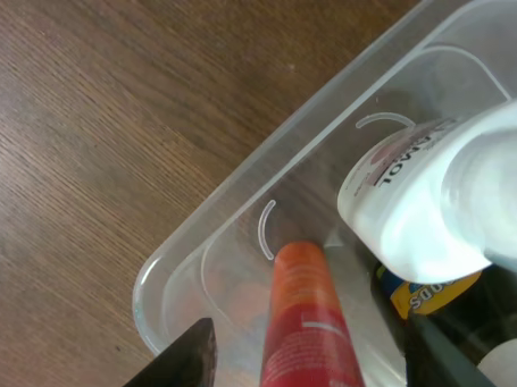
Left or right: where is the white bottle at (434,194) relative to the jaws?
Right

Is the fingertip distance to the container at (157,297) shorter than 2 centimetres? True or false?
False

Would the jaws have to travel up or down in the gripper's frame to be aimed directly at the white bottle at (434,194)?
Up

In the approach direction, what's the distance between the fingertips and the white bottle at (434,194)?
Approx. 1 centimetre

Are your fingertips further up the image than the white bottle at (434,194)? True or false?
False

